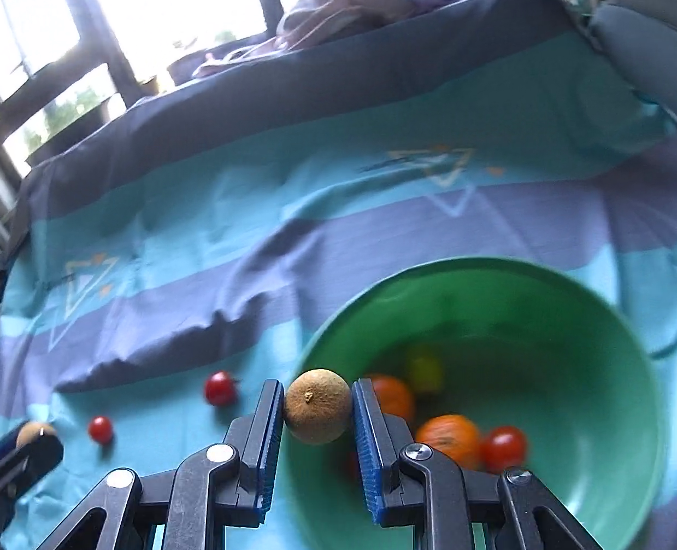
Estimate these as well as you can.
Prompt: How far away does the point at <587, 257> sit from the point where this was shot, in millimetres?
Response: approximately 283 millimetres

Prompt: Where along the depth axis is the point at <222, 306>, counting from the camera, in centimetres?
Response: approximately 29.3 centimetres

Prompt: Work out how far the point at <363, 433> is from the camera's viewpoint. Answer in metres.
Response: approximately 0.091 metres

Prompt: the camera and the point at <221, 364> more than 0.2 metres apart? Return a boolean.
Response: true

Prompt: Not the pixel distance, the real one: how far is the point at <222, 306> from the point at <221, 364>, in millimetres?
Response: approximately 53 millimetres

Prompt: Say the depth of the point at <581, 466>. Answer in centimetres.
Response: approximately 14.4 centimetres

